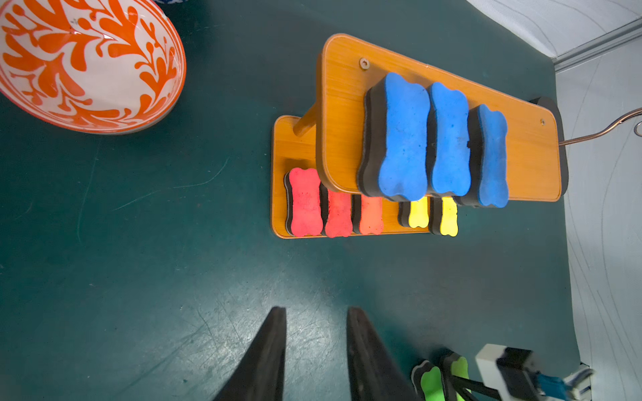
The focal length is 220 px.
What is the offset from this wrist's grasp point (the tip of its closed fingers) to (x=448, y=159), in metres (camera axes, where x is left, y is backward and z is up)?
(-0.085, -0.050, 0.072)

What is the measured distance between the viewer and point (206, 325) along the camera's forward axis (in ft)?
0.736

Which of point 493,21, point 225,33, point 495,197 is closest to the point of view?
point 495,197

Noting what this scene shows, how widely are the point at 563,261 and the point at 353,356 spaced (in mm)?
736

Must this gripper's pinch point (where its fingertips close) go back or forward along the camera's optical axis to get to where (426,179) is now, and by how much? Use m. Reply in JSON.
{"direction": "forward", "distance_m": 0.040}

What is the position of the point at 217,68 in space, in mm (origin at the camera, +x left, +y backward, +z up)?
(109, -245, 128)

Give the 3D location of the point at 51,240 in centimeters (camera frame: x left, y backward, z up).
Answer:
(21.8, -18.3, -3.6)

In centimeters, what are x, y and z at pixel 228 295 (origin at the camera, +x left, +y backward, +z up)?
(9.3, -23.4, -9.8)

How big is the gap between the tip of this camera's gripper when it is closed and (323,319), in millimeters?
202

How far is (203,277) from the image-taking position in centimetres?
22.6

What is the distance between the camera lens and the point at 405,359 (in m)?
0.320

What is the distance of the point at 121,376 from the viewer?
7.69 inches

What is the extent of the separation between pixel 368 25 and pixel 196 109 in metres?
0.276

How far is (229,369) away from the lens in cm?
22.9

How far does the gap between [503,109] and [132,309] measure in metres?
0.383

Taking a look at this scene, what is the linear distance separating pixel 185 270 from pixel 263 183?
0.112 metres

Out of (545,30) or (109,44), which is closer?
(109,44)

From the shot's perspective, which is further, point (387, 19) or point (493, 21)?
point (493, 21)

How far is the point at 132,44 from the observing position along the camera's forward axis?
0.197 meters

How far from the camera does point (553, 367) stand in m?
0.480

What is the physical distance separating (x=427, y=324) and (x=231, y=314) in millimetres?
288

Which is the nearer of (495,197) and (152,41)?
(495,197)

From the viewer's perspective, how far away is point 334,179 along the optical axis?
0.135 m

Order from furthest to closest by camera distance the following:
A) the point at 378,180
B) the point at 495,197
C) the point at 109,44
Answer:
the point at 109,44, the point at 495,197, the point at 378,180

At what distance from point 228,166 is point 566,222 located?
782 millimetres

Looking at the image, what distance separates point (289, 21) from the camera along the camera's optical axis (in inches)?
11.22

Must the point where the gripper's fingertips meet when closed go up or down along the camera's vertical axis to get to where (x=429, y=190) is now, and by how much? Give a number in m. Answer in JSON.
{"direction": "up", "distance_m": 0.053}
